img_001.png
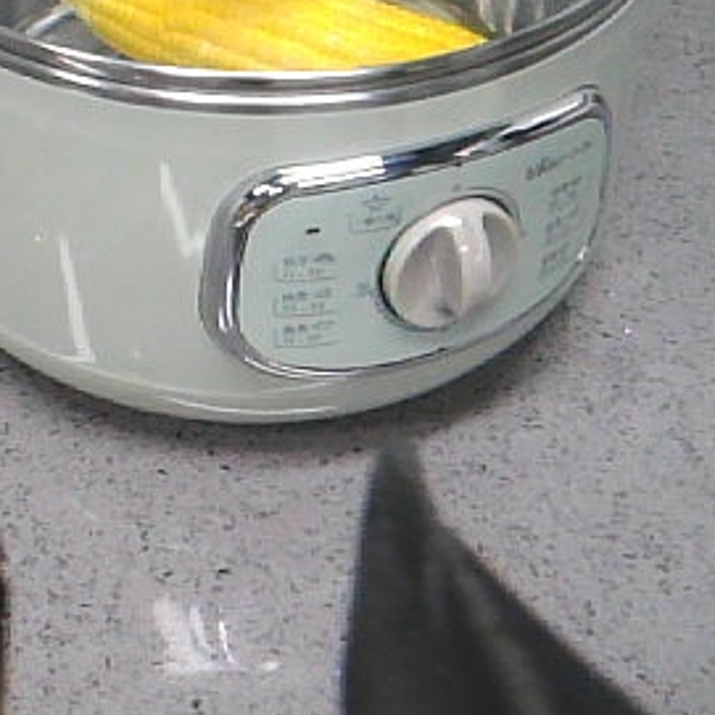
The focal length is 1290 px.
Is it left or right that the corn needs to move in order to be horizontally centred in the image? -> right
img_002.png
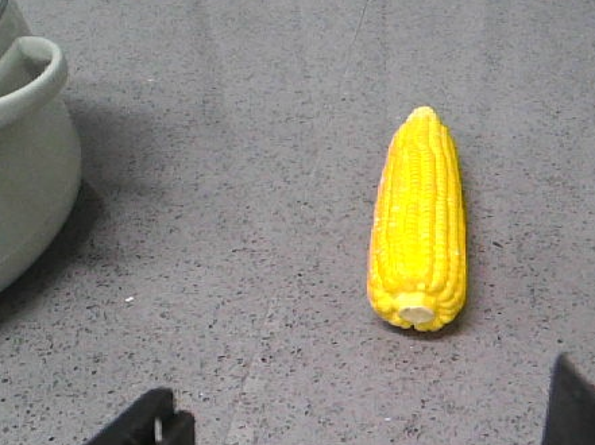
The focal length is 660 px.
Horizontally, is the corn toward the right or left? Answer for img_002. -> right
